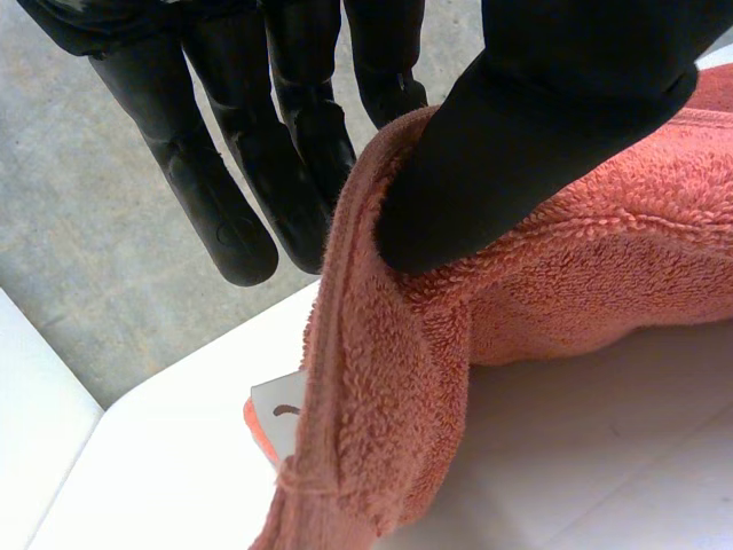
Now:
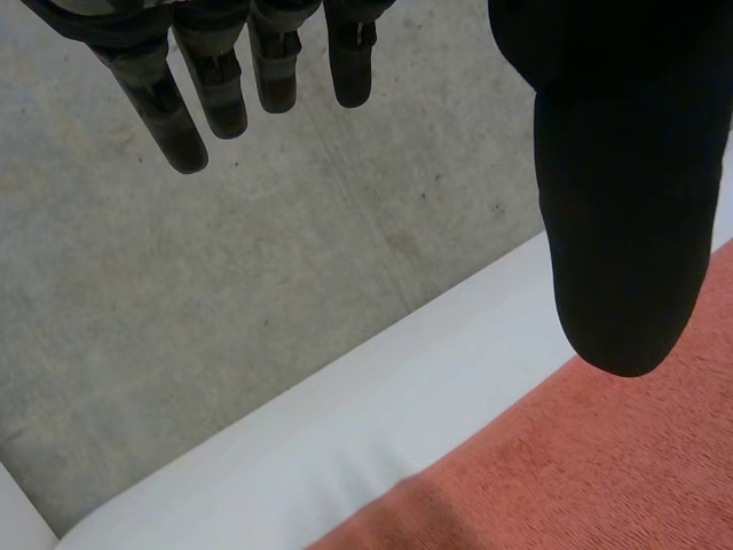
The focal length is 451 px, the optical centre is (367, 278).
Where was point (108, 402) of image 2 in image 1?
[138, 293]
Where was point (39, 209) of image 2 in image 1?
[57, 98]
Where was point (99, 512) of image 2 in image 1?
[137, 389]
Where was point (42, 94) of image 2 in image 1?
out of view
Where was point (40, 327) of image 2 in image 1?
[69, 219]
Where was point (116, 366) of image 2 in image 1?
[143, 258]
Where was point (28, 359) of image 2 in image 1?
[60, 249]
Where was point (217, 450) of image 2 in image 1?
[241, 338]
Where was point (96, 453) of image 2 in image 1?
[130, 338]
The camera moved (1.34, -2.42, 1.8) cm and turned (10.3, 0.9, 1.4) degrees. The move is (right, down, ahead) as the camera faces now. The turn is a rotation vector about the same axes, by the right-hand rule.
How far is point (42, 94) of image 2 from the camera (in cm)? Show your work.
Match in image 1: out of view, so can't triangulate
Depth by eye ~ 56.0 cm
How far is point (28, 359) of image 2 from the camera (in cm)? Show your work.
Match in image 1: (60, 249)
Lens distortion: small
Corrected for the turn = (60, 249) rotated by (-10.3, -0.9, -1.4) degrees = (48, 338)
Shift in y = 338 - 359 = -21 px
Pixels from centre = 338 - 278 = 60 px
Depth = (focal length * move down - pixels from centre * move ahead) / shift = (451 * (-2.42) - 60 * 1.8) / (-21) = (-1091.42 - 108) / (-21) = -1199.42 / (-21) = 57.1 cm
